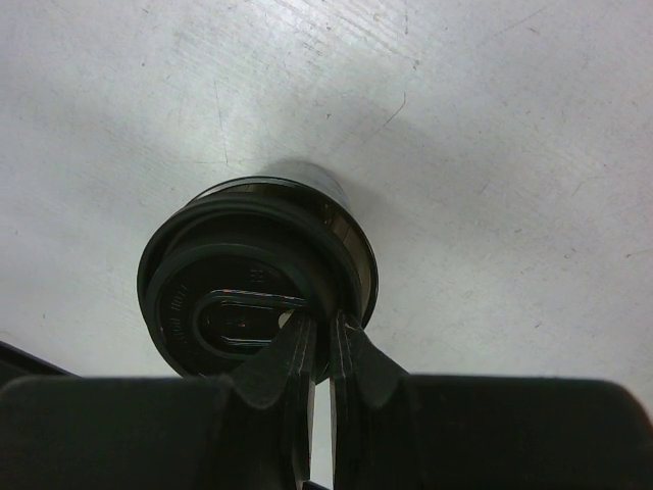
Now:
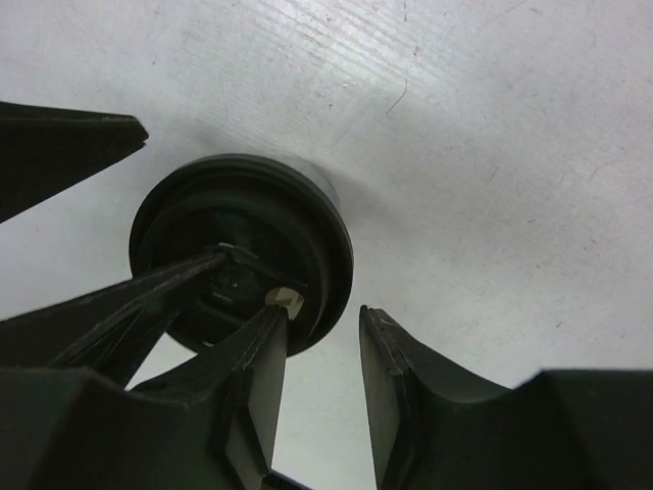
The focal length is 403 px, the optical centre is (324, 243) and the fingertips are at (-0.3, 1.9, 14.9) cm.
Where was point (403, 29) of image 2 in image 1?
[404, 41]
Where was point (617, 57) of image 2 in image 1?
[606, 79]
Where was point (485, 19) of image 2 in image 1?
[484, 36]
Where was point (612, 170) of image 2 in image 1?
[594, 186]
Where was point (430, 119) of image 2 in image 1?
[426, 132]
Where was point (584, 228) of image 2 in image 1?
[565, 238]
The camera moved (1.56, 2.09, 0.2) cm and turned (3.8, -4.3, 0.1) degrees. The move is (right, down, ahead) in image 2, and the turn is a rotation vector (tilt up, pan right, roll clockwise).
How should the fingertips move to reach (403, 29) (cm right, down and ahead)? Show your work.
Match in image 1: (404, 41)
Lens distortion: small
Corrected for the turn = (404, 41) rotated by (-3.8, 4.3, -0.1) degrees = (433, 70)
Disparity in y = 70 − 29 = 41 px
Pixels from centre = 70 − 243 = -173 px
Depth = (focal length × move down − pixels from centre × move ahead) ÷ disparity = (403 × 2.09 − (-173) × 0.2) ÷ 41 = (842.27 − (-34.6)) ÷ 41 = 876.87 ÷ 41 = 21.4 cm
Right of the camera ≈ 4.3 cm
Down from the camera ≈ -11.5 cm
Offset = (right, down, depth) − fingertips = (4.3, -11.5, 21.4) − (-0.3, 1.9, 14.9) = (4.6, -13.4, 6.5) cm
Is that point where the fingertips would close? no
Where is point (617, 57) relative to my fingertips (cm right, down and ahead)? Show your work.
Match in image 1: (606, 79)
Lens distortion: small
Corrected for the turn = (606, 79) rotated by (-3.8, 4.3, -0.1) degrees = (645, 100)
Disparity in y = 100 − 57 = 43 px
Pixels from centre = 100 − 243 = -143 px
Depth = (focal length × move down − pixels from centre × move ahead) ÷ disparity = (403 × 2.09 − (-143) × 0.2) ÷ 43 = (842.27 − (-28.6)) ÷ 43 = 870.87 ÷ 43 = 20.3 cm
Right of the camera ≈ 15.0 cm
Down from the camera ≈ -9.5 cm
Offset = (right, down, depth) − fingertips = (15.0, -9.5, 20.3) − (-0.3, 1.9, 14.9) = (15.3, -11.4, 5.4) cm
Is that point where the fingertips would close? no
